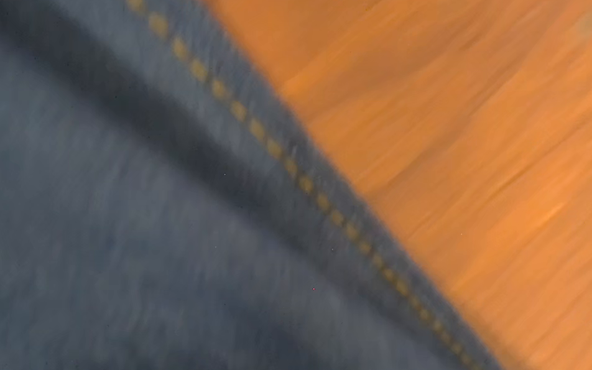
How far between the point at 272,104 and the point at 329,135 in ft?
0.045

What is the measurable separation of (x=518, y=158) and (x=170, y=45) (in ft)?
0.269

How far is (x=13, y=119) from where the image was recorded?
0.230 ft

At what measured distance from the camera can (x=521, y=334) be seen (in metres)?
0.108

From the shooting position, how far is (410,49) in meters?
0.092

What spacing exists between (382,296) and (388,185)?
2.4 cm

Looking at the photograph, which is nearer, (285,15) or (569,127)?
(285,15)

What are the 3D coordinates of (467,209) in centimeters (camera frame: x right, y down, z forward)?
(4.1, 0.6, 10.0)

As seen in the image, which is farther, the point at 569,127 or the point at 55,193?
the point at 569,127

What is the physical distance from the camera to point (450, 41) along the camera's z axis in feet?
0.310

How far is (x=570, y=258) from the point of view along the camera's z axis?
0.110 metres

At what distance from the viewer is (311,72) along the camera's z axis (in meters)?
0.087

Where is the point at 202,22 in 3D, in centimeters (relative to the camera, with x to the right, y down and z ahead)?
(-1.7, -2.6, 7.8)

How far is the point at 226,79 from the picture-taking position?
80mm

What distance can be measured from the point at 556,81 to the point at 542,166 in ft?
0.062

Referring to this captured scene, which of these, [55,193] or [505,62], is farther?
[505,62]

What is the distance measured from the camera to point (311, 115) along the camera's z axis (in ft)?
0.286

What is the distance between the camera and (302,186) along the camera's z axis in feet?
0.281

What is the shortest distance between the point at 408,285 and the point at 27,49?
0.280 feet

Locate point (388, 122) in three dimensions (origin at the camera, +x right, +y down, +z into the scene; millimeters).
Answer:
(20, -12, 92)
